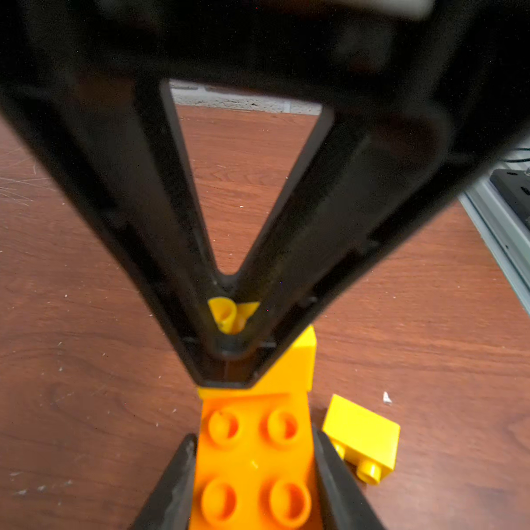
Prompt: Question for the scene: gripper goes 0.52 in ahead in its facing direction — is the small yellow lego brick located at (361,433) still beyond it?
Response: Yes.

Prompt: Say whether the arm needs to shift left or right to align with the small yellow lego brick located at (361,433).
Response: Right, judging by the image.

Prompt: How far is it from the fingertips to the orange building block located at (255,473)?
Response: The gap is 1.3 cm.

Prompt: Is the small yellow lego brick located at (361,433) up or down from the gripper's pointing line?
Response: Move down.

